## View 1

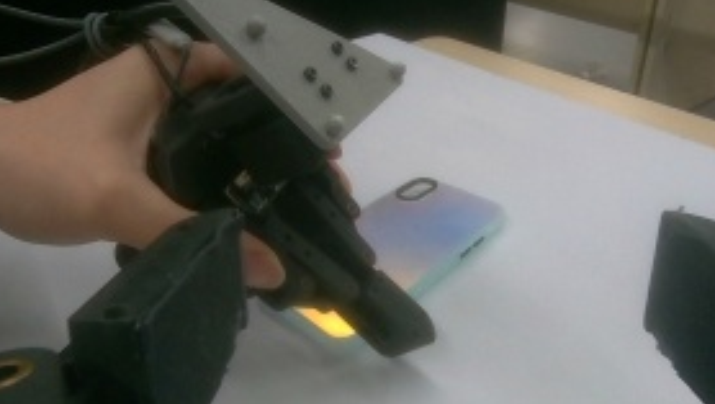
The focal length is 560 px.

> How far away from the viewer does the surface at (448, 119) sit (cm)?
47.9
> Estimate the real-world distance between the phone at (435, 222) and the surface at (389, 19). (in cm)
117.7
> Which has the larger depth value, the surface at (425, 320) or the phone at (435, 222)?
phone at (435, 222)
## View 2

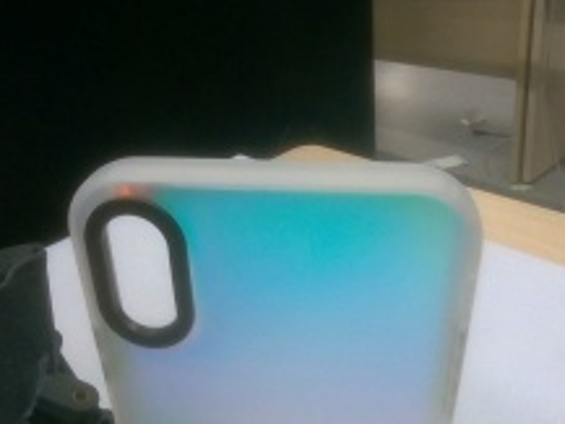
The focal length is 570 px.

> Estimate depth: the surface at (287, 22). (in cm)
146.9
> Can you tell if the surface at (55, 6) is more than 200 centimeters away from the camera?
no
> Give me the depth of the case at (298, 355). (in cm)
9.3
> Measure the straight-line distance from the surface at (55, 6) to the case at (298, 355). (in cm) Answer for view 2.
100.4
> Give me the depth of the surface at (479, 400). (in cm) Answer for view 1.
23.9
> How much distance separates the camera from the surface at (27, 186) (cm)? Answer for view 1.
18.8
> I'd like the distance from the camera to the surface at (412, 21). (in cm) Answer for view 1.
150.0
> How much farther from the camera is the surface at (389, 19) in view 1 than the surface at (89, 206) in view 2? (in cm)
134.4
